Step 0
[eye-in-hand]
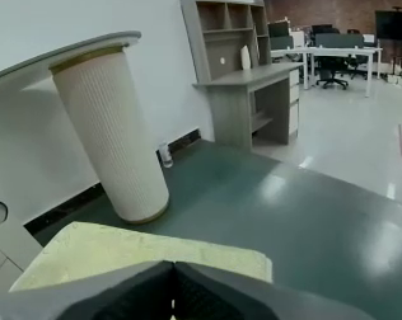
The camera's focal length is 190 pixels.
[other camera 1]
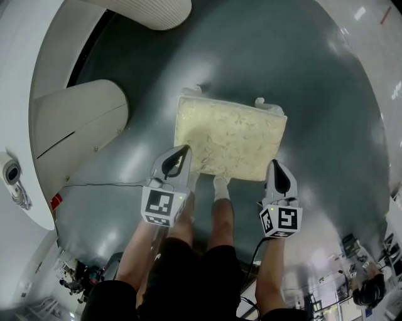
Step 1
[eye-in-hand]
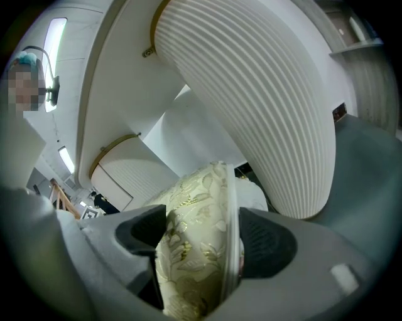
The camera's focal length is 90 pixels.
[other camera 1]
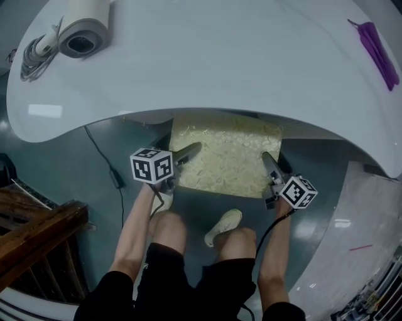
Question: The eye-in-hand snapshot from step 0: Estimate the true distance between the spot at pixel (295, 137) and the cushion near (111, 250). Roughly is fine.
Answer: 7 ft

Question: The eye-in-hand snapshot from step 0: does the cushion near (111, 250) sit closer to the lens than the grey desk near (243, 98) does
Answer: yes

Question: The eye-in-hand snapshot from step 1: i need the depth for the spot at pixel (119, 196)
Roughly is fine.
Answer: 1 ft

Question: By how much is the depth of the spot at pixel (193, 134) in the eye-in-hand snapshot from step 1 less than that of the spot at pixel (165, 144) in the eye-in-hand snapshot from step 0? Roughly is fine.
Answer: 2 ft

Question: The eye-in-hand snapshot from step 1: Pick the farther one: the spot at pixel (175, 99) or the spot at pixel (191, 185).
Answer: the spot at pixel (175, 99)

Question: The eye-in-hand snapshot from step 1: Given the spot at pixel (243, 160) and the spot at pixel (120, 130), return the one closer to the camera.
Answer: the spot at pixel (120, 130)

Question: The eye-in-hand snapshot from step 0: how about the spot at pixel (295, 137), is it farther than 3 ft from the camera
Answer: yes

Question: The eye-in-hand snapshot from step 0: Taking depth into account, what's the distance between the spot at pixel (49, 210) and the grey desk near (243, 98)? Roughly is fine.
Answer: 4 ft

